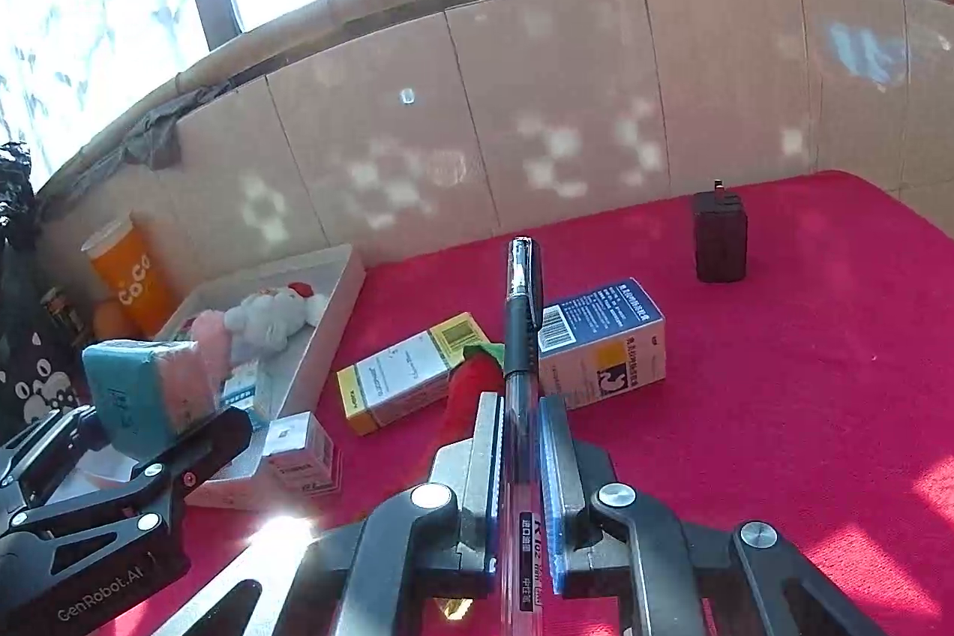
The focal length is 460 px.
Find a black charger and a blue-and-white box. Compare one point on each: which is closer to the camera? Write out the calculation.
Black charger: at (720, 247), depth ~ 33.7 cm
Blue-and-white box: at (602, 341), depth ~ 26.4 cm
Compare the depths: 26.4 < 33.7
Closer: blue-and-white box
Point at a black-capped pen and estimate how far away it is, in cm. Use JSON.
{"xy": [521, 379], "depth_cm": 13.0}
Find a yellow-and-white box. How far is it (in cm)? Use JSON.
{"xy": [403, 382], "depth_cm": 31.3}
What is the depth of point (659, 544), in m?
0.062
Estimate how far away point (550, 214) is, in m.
0.505
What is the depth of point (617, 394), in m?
0.290
